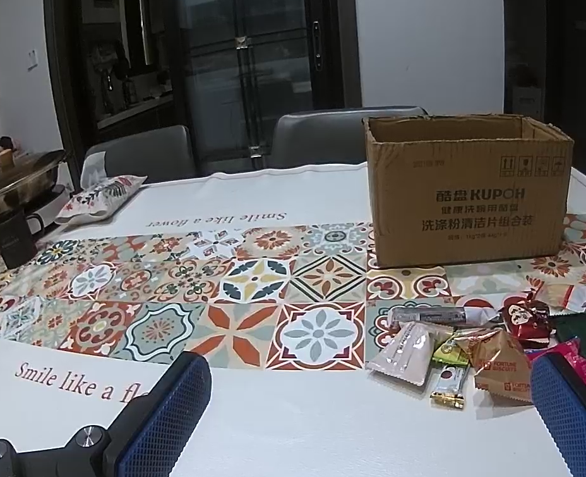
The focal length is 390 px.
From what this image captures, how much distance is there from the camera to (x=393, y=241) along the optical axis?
0.424 metres

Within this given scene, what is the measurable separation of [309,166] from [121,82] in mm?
2910

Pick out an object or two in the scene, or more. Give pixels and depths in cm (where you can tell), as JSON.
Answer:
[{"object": "patterned tile runner", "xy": [155, 295], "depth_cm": 47.8}, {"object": "open cardboard box", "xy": [467, 191], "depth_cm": 38.2}, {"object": "tissue pack", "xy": [101, 197], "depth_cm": 75.0}, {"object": "pot", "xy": [12, 188]}]

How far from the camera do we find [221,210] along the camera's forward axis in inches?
27.47

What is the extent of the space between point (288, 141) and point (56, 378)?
2.317 feet

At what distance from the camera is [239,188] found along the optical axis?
0.793 metres

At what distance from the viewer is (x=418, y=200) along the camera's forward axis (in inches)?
15.58

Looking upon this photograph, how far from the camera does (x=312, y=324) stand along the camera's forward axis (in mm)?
383

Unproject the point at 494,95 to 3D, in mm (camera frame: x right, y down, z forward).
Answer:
(798, -597, 1352)

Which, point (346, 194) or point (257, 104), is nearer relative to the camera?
point (346, 194)

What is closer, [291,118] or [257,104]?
[291,118]

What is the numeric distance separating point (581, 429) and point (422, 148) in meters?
0.342

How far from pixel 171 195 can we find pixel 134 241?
0.703ft

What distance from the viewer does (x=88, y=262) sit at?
0.599m

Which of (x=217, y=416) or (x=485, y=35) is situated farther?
(x=485, y=35)

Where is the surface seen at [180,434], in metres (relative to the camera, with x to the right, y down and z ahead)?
(-0.032, 0.050, 0.090)

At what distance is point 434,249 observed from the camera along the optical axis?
42.2 centimetres

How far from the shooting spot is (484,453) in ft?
0.717
